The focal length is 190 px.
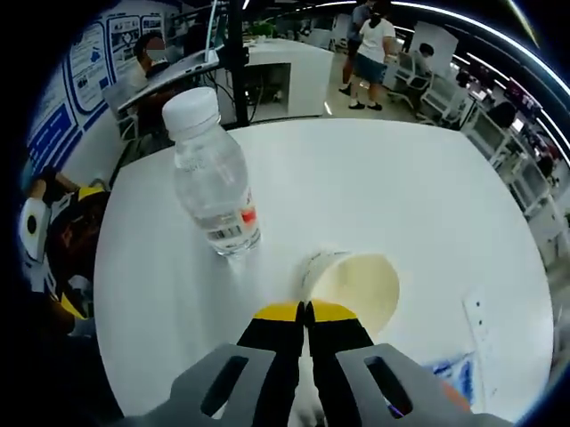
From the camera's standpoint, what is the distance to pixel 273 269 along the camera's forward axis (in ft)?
0.672

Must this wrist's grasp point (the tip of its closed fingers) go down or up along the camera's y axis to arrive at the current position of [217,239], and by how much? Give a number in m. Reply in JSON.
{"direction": "up", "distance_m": 0.036}

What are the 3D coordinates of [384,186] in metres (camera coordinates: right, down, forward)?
(0.135, -0.050, 0.292)

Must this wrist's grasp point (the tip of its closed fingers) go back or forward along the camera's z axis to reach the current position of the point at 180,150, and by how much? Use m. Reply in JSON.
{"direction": "back", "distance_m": 0.044}

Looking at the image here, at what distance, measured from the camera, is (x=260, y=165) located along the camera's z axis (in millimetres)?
292

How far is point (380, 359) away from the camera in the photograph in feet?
0.167

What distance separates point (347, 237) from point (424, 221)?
0.471 feet

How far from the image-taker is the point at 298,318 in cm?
9.2

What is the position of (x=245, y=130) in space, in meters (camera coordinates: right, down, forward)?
(-0.120, -0.177, 0.344)

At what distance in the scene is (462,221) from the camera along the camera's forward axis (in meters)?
0.275

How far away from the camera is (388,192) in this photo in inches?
11.26

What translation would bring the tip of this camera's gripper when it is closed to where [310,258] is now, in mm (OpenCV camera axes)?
(-4, -6, 89)

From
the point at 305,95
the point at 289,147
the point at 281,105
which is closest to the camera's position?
the point at 289,147

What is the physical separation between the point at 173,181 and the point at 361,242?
1.017 feet

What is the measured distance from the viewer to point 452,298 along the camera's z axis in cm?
19.4

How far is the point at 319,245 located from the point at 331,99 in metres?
2.621

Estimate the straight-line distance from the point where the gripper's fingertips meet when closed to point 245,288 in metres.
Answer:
0.101

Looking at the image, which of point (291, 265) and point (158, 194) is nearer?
point (291, 265)

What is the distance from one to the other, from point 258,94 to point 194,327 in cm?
231.3

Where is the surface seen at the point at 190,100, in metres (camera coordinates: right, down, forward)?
(-0.054, -0.055, 0.065)

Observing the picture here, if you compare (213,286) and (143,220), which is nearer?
(213,286)

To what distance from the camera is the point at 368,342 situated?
64 mm

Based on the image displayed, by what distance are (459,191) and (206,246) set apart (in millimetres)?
498

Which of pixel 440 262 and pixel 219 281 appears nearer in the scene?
pixel 219 281

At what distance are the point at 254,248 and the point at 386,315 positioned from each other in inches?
6.29

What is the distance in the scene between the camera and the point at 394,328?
17.5cm

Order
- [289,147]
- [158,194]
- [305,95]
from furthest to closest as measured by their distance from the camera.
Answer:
1. [305,95]
2. [289,147]
3. [158,194]
